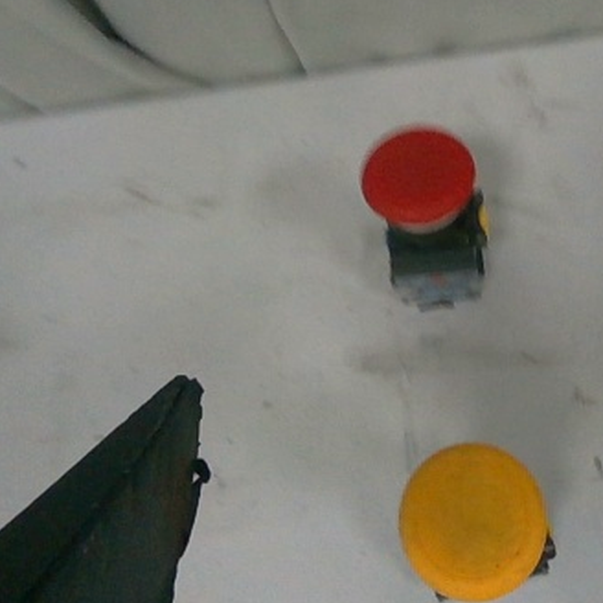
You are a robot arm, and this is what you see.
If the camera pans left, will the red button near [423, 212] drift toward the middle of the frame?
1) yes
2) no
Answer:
2)
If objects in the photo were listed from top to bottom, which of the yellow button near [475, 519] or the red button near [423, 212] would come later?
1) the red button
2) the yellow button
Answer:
2)
